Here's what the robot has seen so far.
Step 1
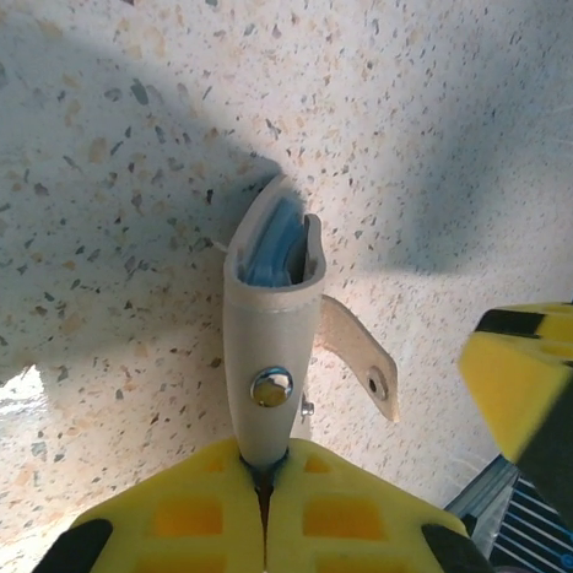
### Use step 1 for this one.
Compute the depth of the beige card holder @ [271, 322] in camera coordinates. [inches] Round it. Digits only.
3

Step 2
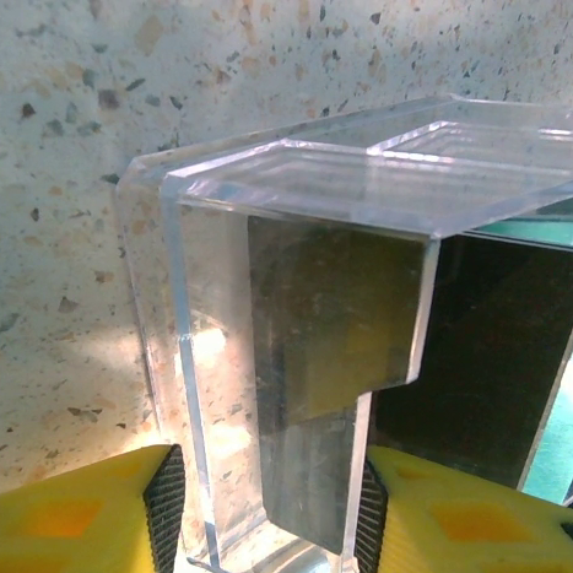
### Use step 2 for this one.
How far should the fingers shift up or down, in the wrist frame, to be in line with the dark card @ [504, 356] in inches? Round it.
1 up

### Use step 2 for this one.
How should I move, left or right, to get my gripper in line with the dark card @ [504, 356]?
right

